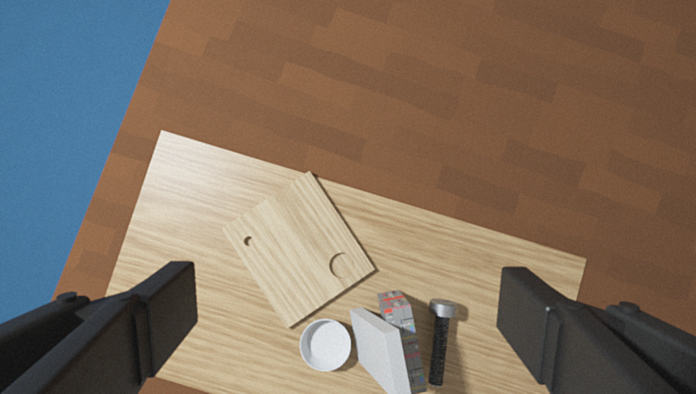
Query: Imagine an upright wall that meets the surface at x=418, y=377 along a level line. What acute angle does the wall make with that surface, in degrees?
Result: 90 degrees
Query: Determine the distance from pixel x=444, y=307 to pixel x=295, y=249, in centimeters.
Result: 21.3 cm
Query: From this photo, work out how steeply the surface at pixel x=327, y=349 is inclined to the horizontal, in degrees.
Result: 0 degrees
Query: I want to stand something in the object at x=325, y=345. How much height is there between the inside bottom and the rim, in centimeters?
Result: 1.9 cm
